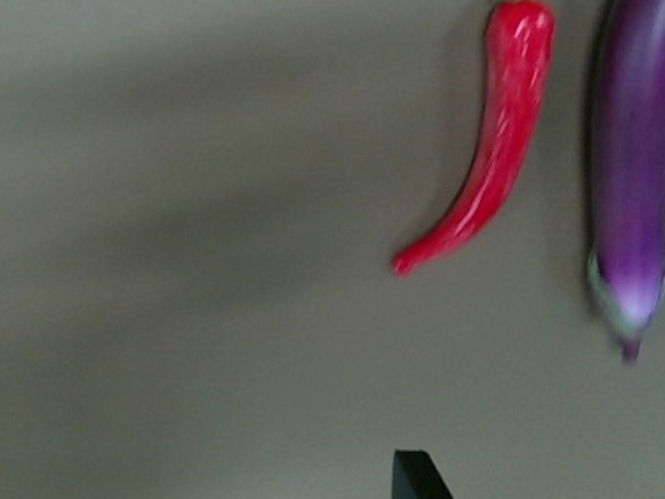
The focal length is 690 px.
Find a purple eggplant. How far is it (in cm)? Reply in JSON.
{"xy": [657, 7], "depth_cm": 31.4}
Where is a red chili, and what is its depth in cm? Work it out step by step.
Position in the image: (519, 30)
Endpoints: (441, 257), (541, 0)
Size in the image = √((541 - 441)² + (257 - 0)²) = 276 px
Physical size ≈ 14.1 cm
Distance = focal length × physical size / size in the image = 690 × 14.1 / 276 = 35.2 cm
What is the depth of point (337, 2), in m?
0.335
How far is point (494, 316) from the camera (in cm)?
40.7
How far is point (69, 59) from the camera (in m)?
0.330
